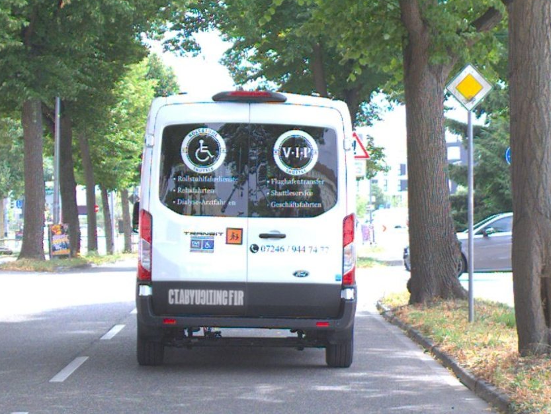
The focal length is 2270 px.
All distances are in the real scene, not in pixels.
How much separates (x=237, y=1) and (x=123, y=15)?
276 inches

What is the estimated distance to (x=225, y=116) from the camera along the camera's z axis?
19.6 m

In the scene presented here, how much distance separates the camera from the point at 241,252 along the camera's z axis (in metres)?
19.5

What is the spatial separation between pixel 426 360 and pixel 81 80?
126ft

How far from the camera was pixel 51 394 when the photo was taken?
18.1m

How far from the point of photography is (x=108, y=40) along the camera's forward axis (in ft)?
192

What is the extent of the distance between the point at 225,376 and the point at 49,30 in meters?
40.5

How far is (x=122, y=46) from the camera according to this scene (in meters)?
72.9

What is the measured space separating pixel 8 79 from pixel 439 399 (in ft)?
138

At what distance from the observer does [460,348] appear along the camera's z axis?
76.1 feet

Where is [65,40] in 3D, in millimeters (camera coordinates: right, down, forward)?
(-5584, -4407, 60408)

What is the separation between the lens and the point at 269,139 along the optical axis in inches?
774

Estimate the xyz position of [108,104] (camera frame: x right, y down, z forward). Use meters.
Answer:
(-5.28, -3.22, 71.62)

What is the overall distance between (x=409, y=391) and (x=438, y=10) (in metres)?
11.7

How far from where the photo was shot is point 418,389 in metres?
18.9

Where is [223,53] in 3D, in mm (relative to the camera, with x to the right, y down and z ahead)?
(-1524, -4454, 66259)

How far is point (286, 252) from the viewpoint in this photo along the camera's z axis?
19.5m
